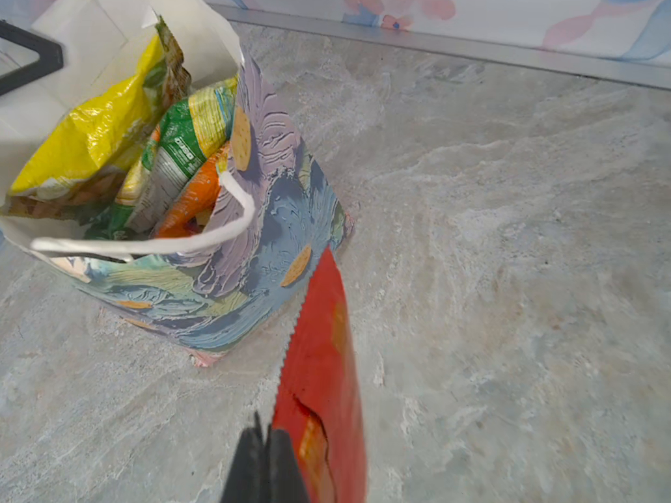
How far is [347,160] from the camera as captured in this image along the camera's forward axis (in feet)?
1.560

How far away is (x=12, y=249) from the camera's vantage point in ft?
1.746

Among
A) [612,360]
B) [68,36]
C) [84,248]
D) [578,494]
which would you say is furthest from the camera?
[612,360]

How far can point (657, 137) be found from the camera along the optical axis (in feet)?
1.380

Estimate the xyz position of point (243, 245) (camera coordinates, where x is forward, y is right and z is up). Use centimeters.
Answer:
(22.0, -4.9, 0.3)

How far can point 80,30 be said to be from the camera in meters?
0.266

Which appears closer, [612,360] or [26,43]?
[26,43]

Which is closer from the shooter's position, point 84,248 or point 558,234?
point 84,248

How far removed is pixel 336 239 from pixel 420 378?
0.127 metres

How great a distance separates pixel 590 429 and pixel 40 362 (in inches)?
20.57

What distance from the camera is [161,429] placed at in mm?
413

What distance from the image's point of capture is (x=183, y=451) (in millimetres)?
401

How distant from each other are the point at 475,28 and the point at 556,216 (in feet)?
0.740

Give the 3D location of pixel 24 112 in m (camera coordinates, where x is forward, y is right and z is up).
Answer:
(0.266, -0.215, 0.089)

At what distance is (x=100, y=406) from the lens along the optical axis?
43.2 centimetres

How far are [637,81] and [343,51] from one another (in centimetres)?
29.5

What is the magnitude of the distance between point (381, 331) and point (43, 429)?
0.362 metres

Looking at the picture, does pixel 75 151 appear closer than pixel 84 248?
No

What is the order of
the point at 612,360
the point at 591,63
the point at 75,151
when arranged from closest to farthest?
the point at 75,151
the point at 612,360
the point at 591,63

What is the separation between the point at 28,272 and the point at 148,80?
0.408m

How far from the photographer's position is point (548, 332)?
0.385m

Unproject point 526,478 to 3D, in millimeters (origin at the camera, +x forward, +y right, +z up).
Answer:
(356, 131, -149)

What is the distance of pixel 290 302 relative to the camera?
0.433 m
